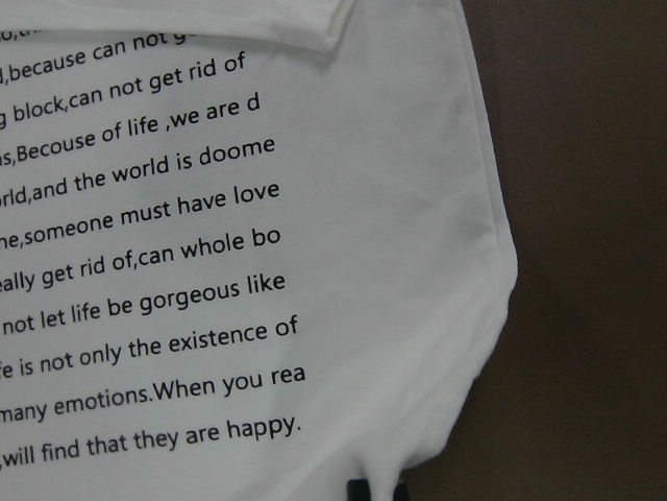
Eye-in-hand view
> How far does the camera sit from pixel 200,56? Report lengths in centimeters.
Roughly 24.1 cm from the viewpoint.
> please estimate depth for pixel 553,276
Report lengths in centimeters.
Depth: 21.4 cm.
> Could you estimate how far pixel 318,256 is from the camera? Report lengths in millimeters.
It's about 227 mm away.
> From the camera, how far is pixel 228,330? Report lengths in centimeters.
It's roughly 23.1 cm from the lens.
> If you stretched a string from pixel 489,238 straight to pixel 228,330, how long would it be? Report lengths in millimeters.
129 mm or so.
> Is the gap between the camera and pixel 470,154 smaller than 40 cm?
yes
